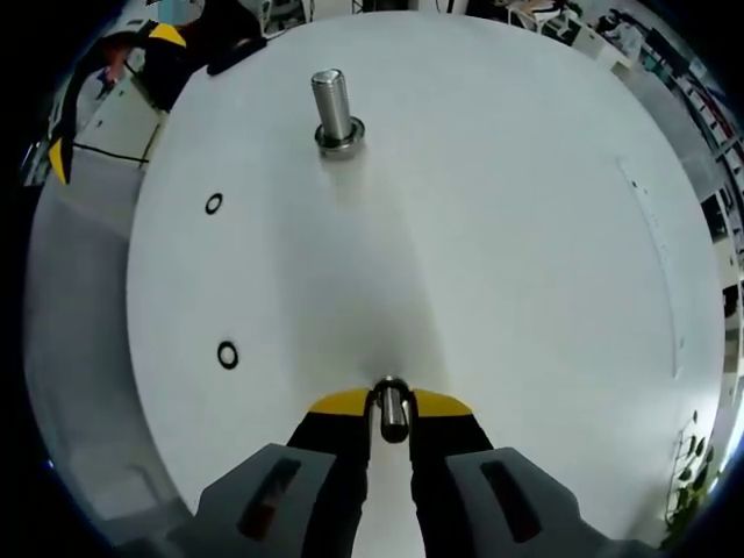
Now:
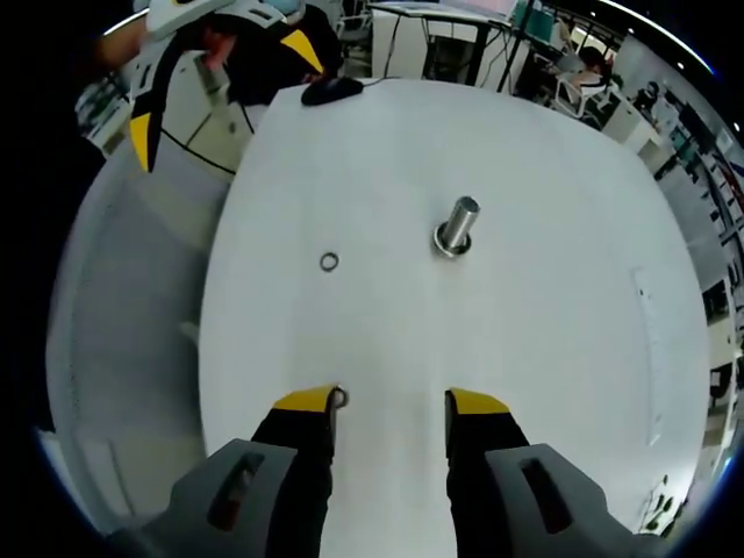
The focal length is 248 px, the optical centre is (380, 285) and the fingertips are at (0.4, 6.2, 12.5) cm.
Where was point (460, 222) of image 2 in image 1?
[330, 103]
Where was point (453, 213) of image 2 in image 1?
[316, 94]
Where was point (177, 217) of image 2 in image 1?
[115, 217]
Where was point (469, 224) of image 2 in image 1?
[343, 102]
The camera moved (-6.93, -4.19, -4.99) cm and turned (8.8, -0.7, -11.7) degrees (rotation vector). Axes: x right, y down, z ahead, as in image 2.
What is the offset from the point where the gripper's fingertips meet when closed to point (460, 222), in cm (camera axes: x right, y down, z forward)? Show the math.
Match in image 1: (330, 103)
Lens distortion: too large to triangulate
Depth ≈ 17.6 cm
Right of the camera ≈ 6.1 cm
Down from the camera ≈ -4.8 cm
Offset = (right, down, depth) − fingertips = (6.1, -4.8, 17.6) − (0.4, 6.2, 12.5) = (5.7, -11.0, 5.1) cm
Between the fingers? no
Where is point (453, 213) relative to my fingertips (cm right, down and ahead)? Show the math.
Match in image 1: (316, 94)
Lens distortion: too large to triangulate
Depth ≈ 17.6 cm
Right of the camera ≈ 5.6 cm
Down from the camera ≈ -5.5 cm
Offset = (right, down, depth) − fingertips = (5.6, -5.5, 17.6) − (0.4, 6.2, 12.5) = (5.2, -11.7, 5.1) cm
Between the fingers? no
